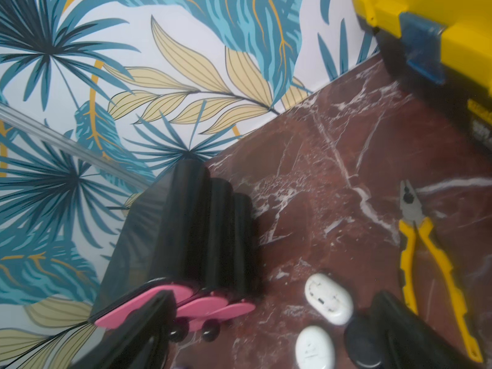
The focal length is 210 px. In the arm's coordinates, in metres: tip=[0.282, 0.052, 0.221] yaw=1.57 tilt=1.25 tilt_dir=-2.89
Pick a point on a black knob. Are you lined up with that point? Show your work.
Black knob: at (209, 329)
Going straight down, the gripper lands at: (389, 342)
Error right in the picture ≈ -0.253 m
Error up in the picture ≈ 0.023 m
Picture right, in the arm's axes = (cos(yaw), sin(yaw)) = (cos(1.57), sin(1.57)) = (0.001, 1.000)
Picture up, in the arm's axes = (-sin(yaw), cos(yaw)) = (-1.000, 0.001)
Move = error right × picture right + error up × picture up = -0.253 × (0.001, 1.000) + 0.023 × (-1.000, 0.001) = (-0.023, -0.253) m
New position = tip + move = (0.282, 0.052) + (-0.023, -0.253) = (0.259, -0.201) m
Distance to move = √((-0.023)² + (-0.253)²) = 0.254 m
Lined up (within 0.02 m)? 0.254 ≥ 0.02, so no
